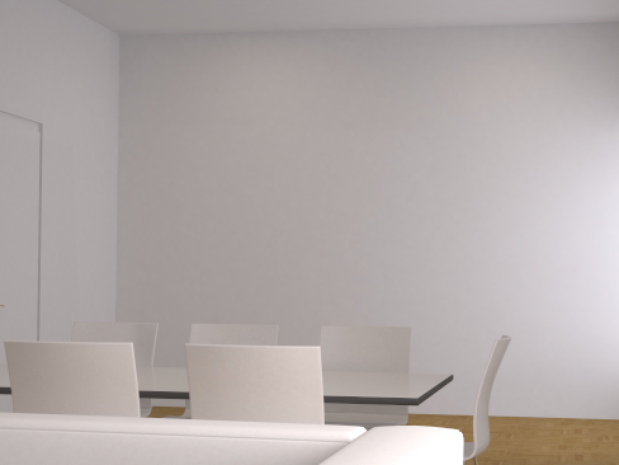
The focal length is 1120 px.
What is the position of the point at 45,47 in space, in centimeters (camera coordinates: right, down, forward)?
(-215, -150, 942)

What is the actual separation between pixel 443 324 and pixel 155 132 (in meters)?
3.27

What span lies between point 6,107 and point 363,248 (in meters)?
3.34

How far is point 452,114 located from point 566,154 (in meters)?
1.09

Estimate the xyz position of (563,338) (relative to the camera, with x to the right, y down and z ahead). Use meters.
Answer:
(2.25, 0.94, 9.80)

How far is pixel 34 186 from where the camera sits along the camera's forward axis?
9.18m

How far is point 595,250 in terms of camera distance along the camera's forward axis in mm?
9780

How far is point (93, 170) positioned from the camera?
10.3m

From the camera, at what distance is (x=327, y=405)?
5736 mm

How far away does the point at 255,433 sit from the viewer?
2.11 m

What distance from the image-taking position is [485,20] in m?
9.94

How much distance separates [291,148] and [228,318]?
1.68 m

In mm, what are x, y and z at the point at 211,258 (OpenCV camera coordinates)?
(-913, 246, 10599)

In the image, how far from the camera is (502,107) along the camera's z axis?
10040 mm

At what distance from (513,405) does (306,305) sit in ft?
6.86

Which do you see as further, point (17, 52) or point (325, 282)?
point (325, 282)

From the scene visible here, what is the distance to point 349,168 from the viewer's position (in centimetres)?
1034

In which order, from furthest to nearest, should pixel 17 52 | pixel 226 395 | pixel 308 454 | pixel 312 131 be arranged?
pixel 312 131 > pixel 17 52 > pixel 226 395 > pixel 308 454

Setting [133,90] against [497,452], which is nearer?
[497,452]

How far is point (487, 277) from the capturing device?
32.8ft

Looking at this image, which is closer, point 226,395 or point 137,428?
point 137,428

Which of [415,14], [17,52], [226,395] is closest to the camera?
[226,395]

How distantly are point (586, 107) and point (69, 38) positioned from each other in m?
4.53
